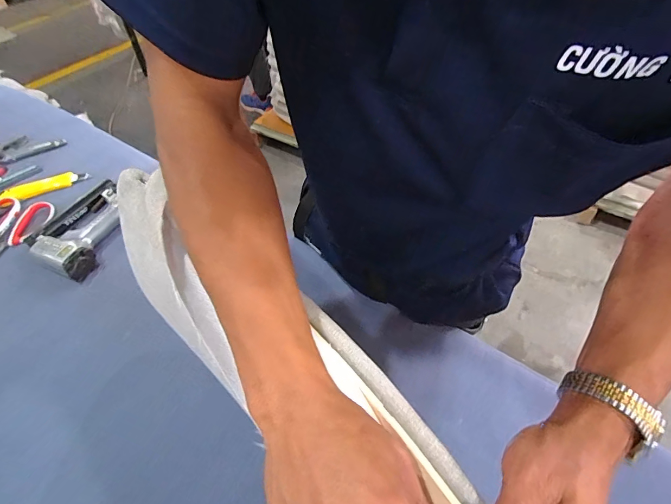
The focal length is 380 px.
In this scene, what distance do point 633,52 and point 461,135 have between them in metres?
0.081

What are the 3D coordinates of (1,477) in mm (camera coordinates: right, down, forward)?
(-365, 246, 381)

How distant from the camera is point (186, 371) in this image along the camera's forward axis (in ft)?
1.494

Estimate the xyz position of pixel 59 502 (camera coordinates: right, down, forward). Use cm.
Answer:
(-28.5, 25.8, 36.4)

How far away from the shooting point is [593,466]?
0.807ft

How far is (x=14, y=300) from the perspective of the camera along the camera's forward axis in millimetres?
500

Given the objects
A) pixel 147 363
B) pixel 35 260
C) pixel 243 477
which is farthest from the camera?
pixel 35 260

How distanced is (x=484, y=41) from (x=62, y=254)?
0.612m

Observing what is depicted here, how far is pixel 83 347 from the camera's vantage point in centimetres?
47.9

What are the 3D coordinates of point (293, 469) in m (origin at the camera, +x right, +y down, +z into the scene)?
(-0.025, 0.123, 0.211)

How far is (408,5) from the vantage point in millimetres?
192

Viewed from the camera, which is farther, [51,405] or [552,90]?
[51,405]

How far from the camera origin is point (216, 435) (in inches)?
16.58

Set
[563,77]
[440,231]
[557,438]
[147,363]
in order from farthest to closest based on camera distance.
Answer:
[147,363] > [440,231] > [557,438] > [563,77]

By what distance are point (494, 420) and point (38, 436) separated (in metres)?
0.523

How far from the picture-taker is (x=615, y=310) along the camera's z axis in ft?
0.982

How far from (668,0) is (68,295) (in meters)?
0.666

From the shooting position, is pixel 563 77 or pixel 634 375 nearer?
pixel 563 77

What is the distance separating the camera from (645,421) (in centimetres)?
26.3

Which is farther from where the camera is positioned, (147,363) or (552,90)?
(147,363)

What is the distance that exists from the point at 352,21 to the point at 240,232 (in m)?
0.141

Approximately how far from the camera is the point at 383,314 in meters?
0.525

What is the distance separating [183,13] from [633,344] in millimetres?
367
